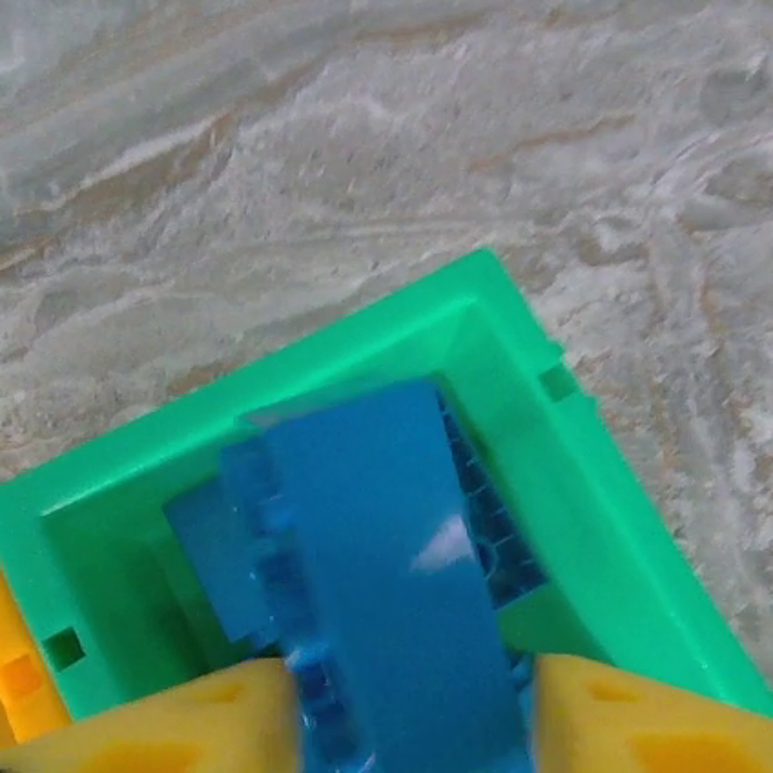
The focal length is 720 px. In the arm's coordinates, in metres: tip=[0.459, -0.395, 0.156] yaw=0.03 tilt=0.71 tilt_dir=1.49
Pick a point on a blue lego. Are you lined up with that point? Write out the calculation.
Blue lego: pixel (394, 591)
Spot straight below the gripper: (412, 696)
Error right in the picture ≈ -0.004 m
Error up in the picture ≈ 0.013 m
Picture right, in the arm's axes = (cos(yaw), sin(yaw)) = (cos(0.03), sin(0.03)) = (1.000, 0.030)
Picture up, in the arm's axes = (-sin(yaw), cos(yaw)) = (-0.030, 1.000)
Move = error right × picture right + error up × picture up = -0.004 × (1.000, 0.030) + 0.013 × (-0.030, 1.000) = (-0.004, 0.013) m
Target = tip + move = (0.459, -0.395) + (-0.004, 0.013) = (0.455, -0.382) m
Length of the move = √((-0.004)² + 0.013²) = 0.014 m
Lined up (within 0.02 m)? 0.014 < 0.02, so yes
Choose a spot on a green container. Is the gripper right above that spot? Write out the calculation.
Green container: pixel (611, 516)
Spot straight below the gripper: (412, 696)
Error right in the picture ≈ 0.047 m
Error up in the picture ≈ 0.031 m
Picture right, in the arm's axes = (cos(yaw), sin(yaw)) = (cos(0.03), sin(0.03)) = (1.000, 0.030)
Picture up, in the arm's axes = (-sin(yaw), cos(yaw)) = (-0.030, 1.000)
Move = error right × picture right + error up × picture up = 0.047 × (1.000, 0.030) + 0.031 × (-0.030, 1.000) = (0.046, 0.032) m
Target = tip + move = (0.459, -0.395) + (0.046, 0.032) = (0.505, -0.363) m
Length of the move = √(0.046² + 0.032²) = 0.056 m
Lined up (within 0.02 m)? 0.056 ≥ 0.02, so no
